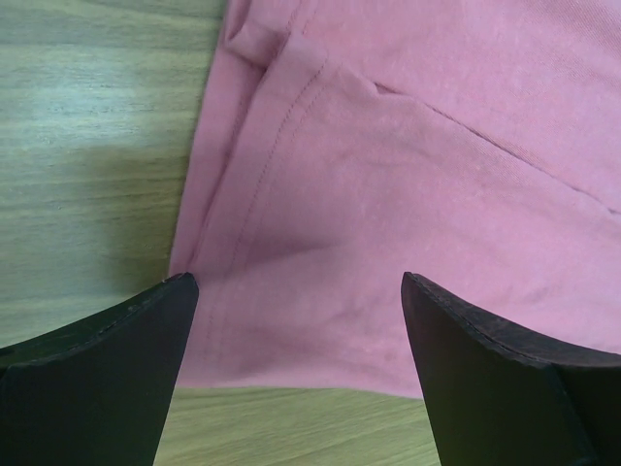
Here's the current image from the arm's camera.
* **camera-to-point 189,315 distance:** 14.1 cm
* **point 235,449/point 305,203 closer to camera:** point 305,203
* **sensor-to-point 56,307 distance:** 14.6 cm
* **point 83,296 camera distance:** 14.8 cm
